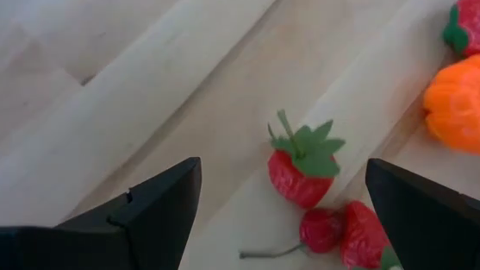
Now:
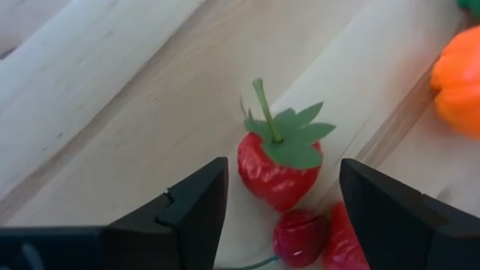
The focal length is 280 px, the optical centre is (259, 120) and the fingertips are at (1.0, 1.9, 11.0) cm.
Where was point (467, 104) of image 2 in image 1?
[451, 124]
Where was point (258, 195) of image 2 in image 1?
[288, 197]
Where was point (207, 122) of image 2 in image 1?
[241, 142]
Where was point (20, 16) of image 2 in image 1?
[97, 50]
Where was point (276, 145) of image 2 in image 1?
[300, 159]
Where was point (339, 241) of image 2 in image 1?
[353, 232]
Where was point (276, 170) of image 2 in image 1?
[301, 178]
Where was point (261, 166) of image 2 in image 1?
[289, 175]
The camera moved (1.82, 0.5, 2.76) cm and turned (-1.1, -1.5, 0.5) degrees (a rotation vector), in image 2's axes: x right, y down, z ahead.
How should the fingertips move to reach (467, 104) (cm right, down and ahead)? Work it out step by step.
In image 1: (451, 124)
Lens distortion: small
Without the rotation = (451, 124) rotated by (1.1, 1.5, -0.5) degrees = (462, 117)
Disparity in y = 117 − 104 = 13 px
Pixels from centre = 117 − 120 = -3 px
Depth = (focal length × move down − pixels from centre × move ahead) / disparity = (280 × 0.5 − (-3) × 2.76) / 13 = (140 − (-8.28)) / 13 = 148.28 / 13 = 11.4 cm
Right of the camera = (x − centre x) × depth / focal length = (467 − 259) × 11.4 / 280 = 8.5 cm
Down from the camera = (y − centre y) × depth / focal length = (104 − 120) × 11.4 / 280 = -0.7 cm
Offset = (right, down, depth) − fingertips = (8.5, -0.7, 11.4) − (1.0, 1.9, 11.0) = (7.5, -2.6, 0.4) cm
If I closed now, would that point be between the fingertips? no
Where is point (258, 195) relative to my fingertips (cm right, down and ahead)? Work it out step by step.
In image 1: (288, 197)
Lens distortion: small
Without the rotation = (288, 197) rotated by (1.1, 1.5, -0.5) degrees = (296, 191)
Disparity in x = 296 − 258 = 38 px
Pixels from centre = 296 − 259 = 37 px
Depth = (focal length × move right − pixels from centre × move ahead) / disparity = (280 × 1.82 − 37 × 2.76) / 38 = (509.6 − 102.12) / 38 = 407.48 / 38 = 10.7 cm
Right of the camera = (x − centre x) × depth / focal length = (258 − 259) × 10.7 / 280 = 0.0 cm
Down from the camera = (y − centre y) × depth / focal length = (195 − 120) × 10.7 / 280 = 2.9 cm
Offset = (right, down, depth) − fingertips = (0.0, 2.9, 10.7) − (1.0, 1.9, 11.0) = (-1.0, 1.0, -0.3) cm
If I closed now, would that point be between the fingertips? yes
